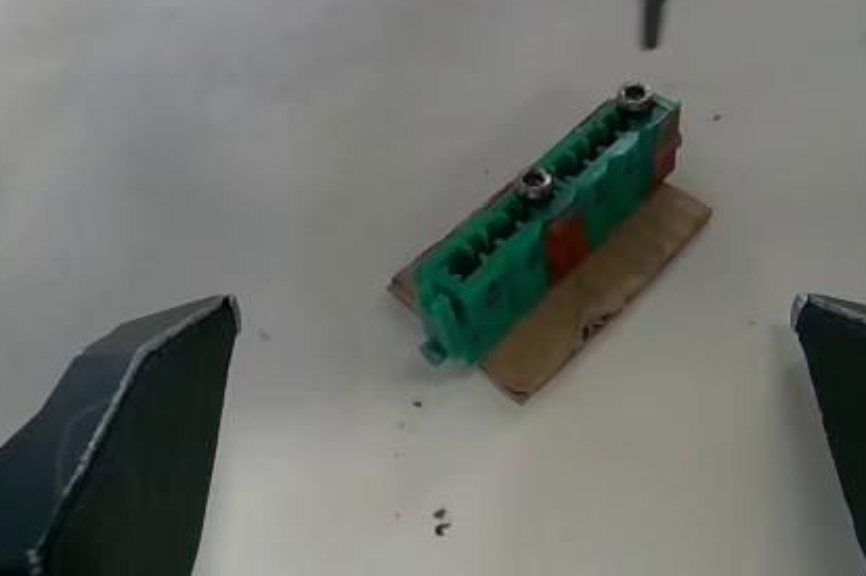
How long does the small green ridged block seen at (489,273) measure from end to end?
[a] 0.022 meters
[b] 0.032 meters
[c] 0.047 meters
[c]
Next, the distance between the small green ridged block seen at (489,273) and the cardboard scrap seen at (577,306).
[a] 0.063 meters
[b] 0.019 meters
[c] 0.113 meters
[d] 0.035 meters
[b]
